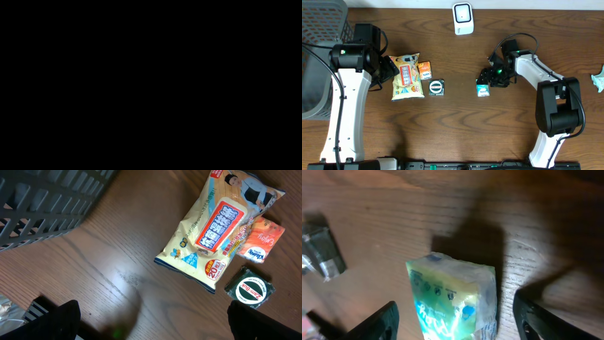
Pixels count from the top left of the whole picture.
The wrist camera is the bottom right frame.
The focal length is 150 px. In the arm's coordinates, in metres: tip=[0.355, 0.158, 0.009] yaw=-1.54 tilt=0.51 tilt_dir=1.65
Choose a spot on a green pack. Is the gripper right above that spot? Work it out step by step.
Green pack: pixel (453, 297)
Where the gripper would land: (451, 310)
Offset right in the picture ≈ 0.006 m
Offset up in the picture ≈ 0.019 m
Picture right, in the arm's axes = (cos(yaw), sin(yaw)) = (cos(-1.54), sin(-1.54)) = (0.031, -1.000)
Picture up, in the arm's axes = (-sin(yaw), cos(yaw)) = (1.000, 0.031)
Move = offset right · picture right + offset up · picture up = 0.006 · (0.031, -1.000) + 0.019 · (1.000, 0.031) = (0.019, -0.005) m
Goal = tip + move = (0.355, 0.158) + (0.019, -0.005) = (0.374, 0.153) m
Distance to move = √(0.019² + (-0.005)²) = 0.01965 m
Lined up (within 0.02 m)? 0.01965 < 0.02, so yes
